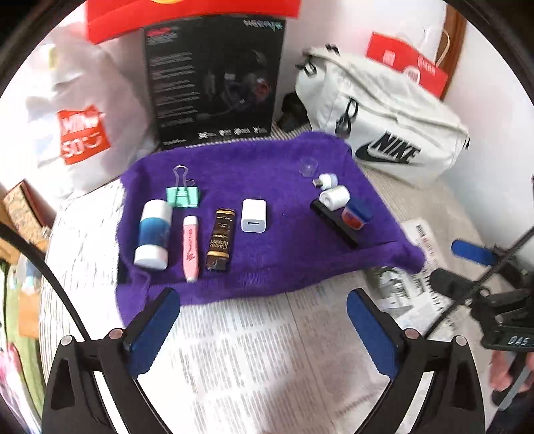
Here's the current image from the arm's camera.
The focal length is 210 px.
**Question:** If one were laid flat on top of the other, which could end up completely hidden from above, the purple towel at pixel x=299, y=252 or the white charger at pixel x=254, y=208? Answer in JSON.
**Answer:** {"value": "the white charger"}

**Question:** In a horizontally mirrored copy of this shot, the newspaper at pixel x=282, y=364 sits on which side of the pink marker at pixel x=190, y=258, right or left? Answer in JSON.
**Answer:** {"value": "left"}

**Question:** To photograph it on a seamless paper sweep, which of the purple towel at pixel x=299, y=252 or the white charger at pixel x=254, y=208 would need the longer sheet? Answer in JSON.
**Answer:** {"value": "the purple towel"}

